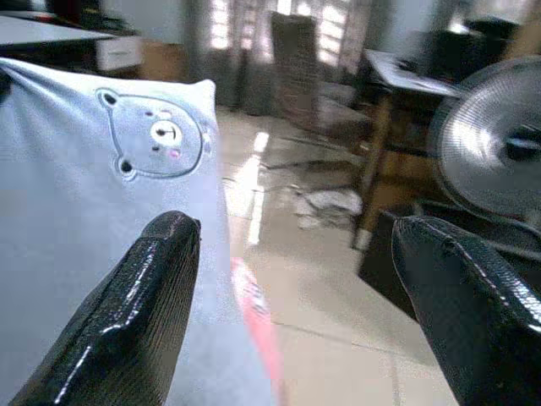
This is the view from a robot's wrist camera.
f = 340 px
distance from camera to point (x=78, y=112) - 23.3 centimeters.
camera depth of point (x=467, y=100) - 94.8 centimeters.
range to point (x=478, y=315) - 6.6 centimeters.
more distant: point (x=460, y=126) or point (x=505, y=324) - Point (x=460, y=126).
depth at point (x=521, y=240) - 100.0 centimeters.
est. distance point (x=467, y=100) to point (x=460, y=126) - 7.2 centimeters.
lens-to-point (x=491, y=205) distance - 95.7 centimeters.
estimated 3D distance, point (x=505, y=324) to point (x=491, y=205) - 106.8 centimeters.
